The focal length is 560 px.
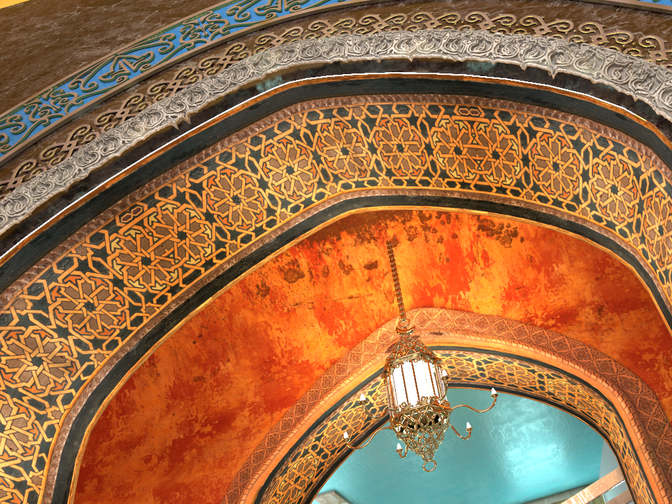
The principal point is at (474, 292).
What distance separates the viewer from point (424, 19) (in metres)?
3.41

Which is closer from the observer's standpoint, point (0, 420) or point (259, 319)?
point (0, 420)

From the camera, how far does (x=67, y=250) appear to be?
3.04 metres

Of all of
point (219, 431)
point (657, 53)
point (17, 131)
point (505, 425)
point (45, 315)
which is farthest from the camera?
point (505, 425)

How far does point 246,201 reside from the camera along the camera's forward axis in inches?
144

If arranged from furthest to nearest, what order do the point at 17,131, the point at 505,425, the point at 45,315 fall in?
the point at 505,425 → the point at 17,131 → the point at 45,315

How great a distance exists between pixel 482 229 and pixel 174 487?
12.8 feet

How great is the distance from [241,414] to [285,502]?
103 centimetres

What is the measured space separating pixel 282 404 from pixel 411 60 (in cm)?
392

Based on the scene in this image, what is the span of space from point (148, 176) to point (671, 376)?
177 inches

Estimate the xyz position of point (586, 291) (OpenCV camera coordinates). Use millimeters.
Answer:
(1214, -11, 5872)

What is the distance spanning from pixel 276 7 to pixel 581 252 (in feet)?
11.9

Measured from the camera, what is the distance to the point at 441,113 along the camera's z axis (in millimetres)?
3307

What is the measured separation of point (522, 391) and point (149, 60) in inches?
186

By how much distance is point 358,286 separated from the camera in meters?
5.88

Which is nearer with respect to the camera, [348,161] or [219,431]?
[348,161]

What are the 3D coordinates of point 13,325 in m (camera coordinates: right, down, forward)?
(-2.41, 0.18, 2.95)

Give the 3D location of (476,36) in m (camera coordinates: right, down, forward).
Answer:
(0.01, -1.39, 3.04)

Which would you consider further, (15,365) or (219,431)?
(219,431)

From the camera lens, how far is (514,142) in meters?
3.30

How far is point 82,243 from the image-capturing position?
10.1 ft

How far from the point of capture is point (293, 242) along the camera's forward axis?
4098 millimetres

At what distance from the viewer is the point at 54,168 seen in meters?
2.99
